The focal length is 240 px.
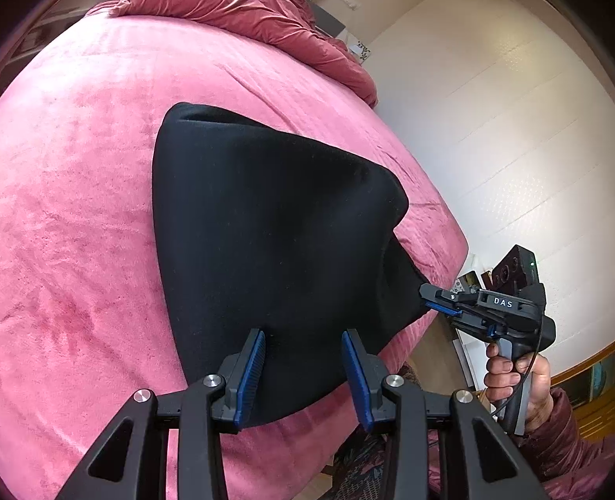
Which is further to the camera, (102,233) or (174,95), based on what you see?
(174,95)

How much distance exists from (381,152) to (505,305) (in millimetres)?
693

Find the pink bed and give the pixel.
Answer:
(73,231)

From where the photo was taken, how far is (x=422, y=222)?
0.684 meters

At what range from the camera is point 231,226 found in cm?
14.0

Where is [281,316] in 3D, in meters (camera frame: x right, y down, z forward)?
(-0.015, 0.039, 0.137)

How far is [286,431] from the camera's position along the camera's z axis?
6.38 inches

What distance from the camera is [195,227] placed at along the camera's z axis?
0.436 feet

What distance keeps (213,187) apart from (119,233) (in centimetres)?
8.8

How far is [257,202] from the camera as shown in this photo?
15.0 cm

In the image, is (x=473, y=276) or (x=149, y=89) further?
(x=473, y=276)

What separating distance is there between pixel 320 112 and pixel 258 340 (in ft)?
2.037

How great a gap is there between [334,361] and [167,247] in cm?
13.1

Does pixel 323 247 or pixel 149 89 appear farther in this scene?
pixel 149 89

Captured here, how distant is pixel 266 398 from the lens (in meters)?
0.122

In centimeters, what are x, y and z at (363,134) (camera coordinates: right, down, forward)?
(18.7, -39.0, 72.7)

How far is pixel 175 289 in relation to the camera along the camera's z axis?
124 millimetres

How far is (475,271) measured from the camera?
5.124 feet
